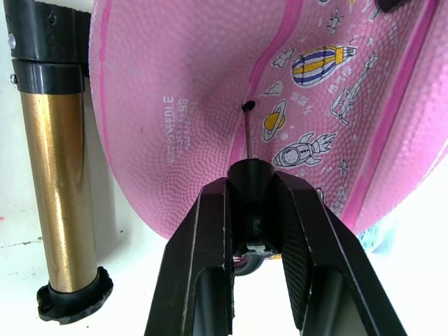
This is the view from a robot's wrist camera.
Prompt: How far into the scene is the spot at x=345, y=45, counting from the camera? Use centimetres. Format: JSON
Response: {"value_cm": 10.2}

Prompt: Of the spot at x=423, y=160 and the spot at x=2, y=88, which sits deeper in the scene? Format: JSON
Response: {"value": "spot at x=2, y=88"}

Prompt: Estimate how far from the lens the spot at x=351, y=19 is. Use centimetres. Format: JSON
Response: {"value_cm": 9.5}

Prompt: What's the camera's distance to the spot at x=46, y=51? Use centimetres. Format: JSON
Response: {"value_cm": 11.4}

Prompt: Depth to the spot at x=150, y=143, please. Use centimetres. Format: JSON
Response: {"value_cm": 10.6}

Prompt: i need the depth for the spot at x=345, y=204
Use centimetres. Format: JSON
Response: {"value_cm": 10.7}

